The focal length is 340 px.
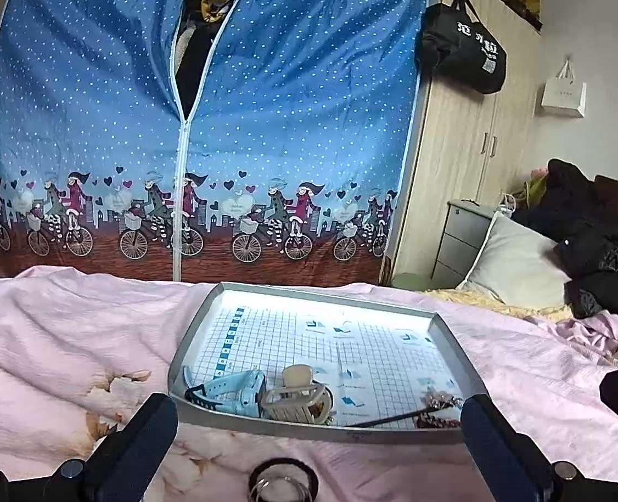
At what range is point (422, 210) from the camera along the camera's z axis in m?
1.329

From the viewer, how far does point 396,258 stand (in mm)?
1369

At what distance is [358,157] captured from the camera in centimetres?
109.7

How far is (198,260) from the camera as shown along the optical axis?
104.9 centimetres

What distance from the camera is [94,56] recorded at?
2.471ft

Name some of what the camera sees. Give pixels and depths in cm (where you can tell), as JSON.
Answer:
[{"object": "long dark hairpin", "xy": [382, 417], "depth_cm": 32.5}, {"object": "pale blue watch", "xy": [232, 389], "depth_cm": 30.5}, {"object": "grey tray", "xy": [456, 362], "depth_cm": 41.8}, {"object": "black hair tie", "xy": [282, 481]}, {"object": "pink bedspread", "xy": [12, 368]}]

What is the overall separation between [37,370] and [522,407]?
1.938 feet

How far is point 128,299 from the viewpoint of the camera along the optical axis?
44.9 cm

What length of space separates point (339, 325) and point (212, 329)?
0.613 feet

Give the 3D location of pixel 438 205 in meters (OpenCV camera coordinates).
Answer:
(0.541, -0.203, 1.340)

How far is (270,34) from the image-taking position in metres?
0.905

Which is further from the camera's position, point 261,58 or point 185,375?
point 261,58

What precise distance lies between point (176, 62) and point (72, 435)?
3.322 ft

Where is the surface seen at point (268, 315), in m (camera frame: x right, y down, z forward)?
(-0.059, 0.094, 0.483)

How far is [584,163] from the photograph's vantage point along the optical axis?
1.121m

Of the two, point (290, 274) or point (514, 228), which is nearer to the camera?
point (514, 228)

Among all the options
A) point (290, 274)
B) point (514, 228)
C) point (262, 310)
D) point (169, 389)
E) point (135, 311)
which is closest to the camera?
point (169, 389)

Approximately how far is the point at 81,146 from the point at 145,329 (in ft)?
2.537
